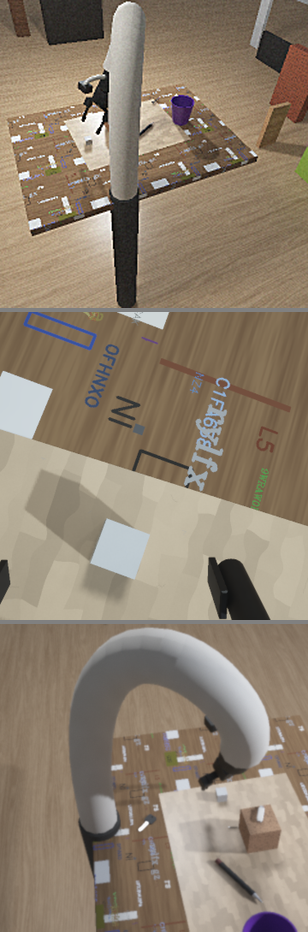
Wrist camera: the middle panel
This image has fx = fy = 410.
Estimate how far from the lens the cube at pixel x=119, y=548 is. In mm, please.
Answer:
Around 193 mm.
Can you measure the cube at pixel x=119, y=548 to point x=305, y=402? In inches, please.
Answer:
Just about 5.7 in.
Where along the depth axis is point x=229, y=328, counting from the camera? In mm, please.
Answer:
Around 251 mm.
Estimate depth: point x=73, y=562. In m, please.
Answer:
Depth: 0.209 m.
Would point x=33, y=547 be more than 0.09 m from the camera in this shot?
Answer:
yes
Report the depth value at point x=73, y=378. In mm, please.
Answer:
It's about 228 mm away.
